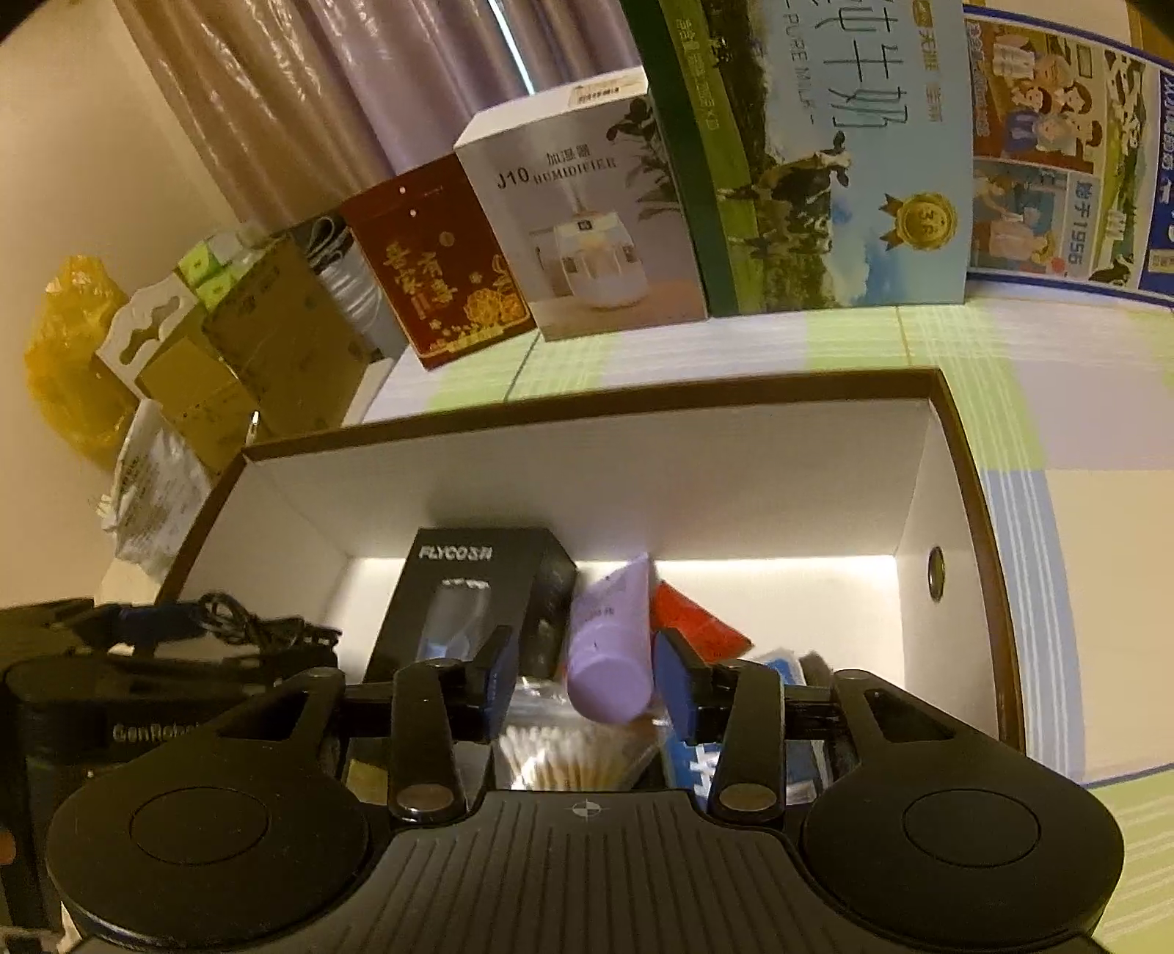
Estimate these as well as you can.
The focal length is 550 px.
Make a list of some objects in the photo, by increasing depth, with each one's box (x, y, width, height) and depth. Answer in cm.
1. white storage box: [161, 369, 863, 381]; 21.8 cm
2. red packet: [651, 582, 102, 81]; 23.5 cm
3. black shaver box: [365, 528, 212, 154]; 25.0 cm
4. red packet: [340, 155, 196, 214]; 36.4 cm
5. white plastic bag: [98, 400, 113, 182]; 77.7 cm
6. brown cardboard box: [203, 237, 168, 200]; 94.0 cm

